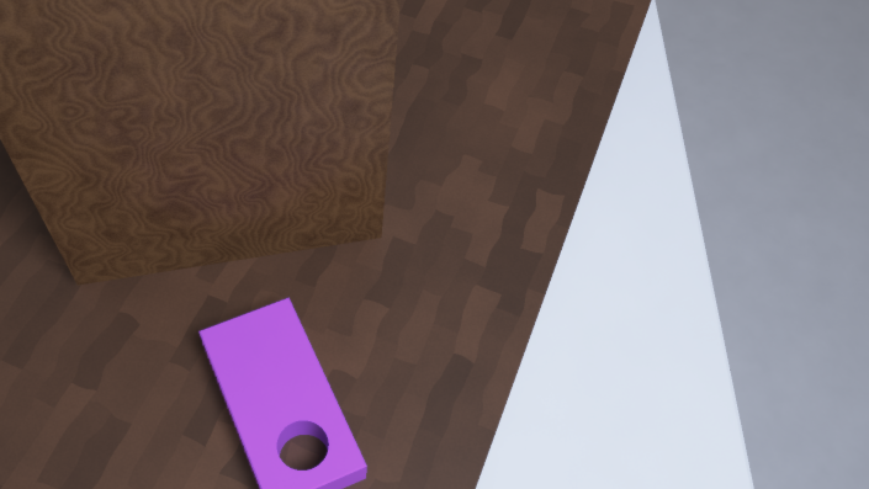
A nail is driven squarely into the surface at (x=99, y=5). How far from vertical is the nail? 90 deg
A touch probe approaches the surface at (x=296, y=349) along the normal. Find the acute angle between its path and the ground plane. 90 deg
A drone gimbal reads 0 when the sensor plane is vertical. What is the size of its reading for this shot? 57 deg
